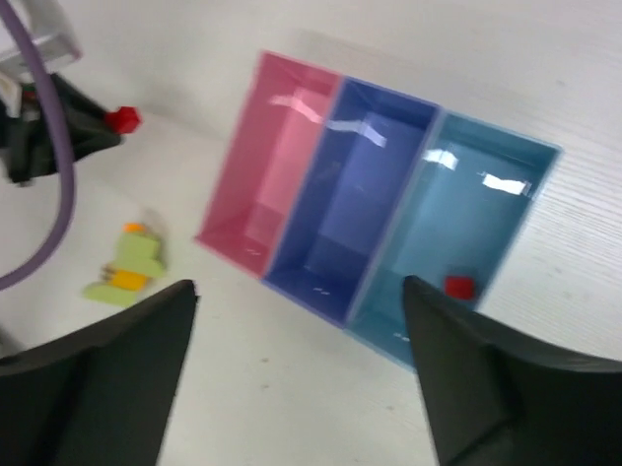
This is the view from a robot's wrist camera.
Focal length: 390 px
Looking through the camera, point (249, 293) is about 396mm away.
A string stretched from point (173, 170) to point (72, 38) would measure 208mm.
The distance from point (249, 293) to point (436, 179) is 210mm.
For point (488, 271) versus point (21, 263), the deeper object is point (21, 263).
